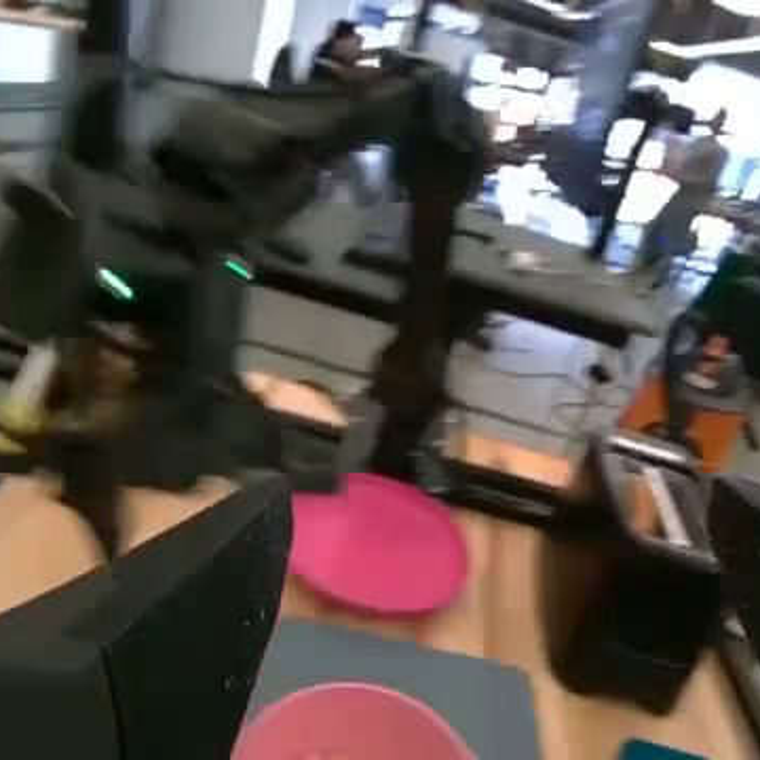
Where does the pink bowl at 338,720 sit laterally compared with the fingertips? 3.0 inches left
What's the forward offset of the pink bowl at 338,720 from the fingertips along the tool axis? roughly 9.1 inches
What vertical offset, in the gripper frame, lies between the pink bowl at 338,720 and the gripper's approach axis? 11.5 inches down
